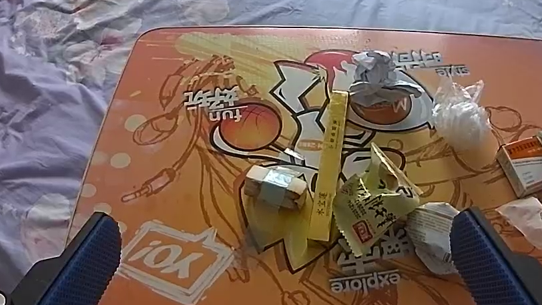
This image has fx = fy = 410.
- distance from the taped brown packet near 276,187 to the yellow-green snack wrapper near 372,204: 7.8 centimetres
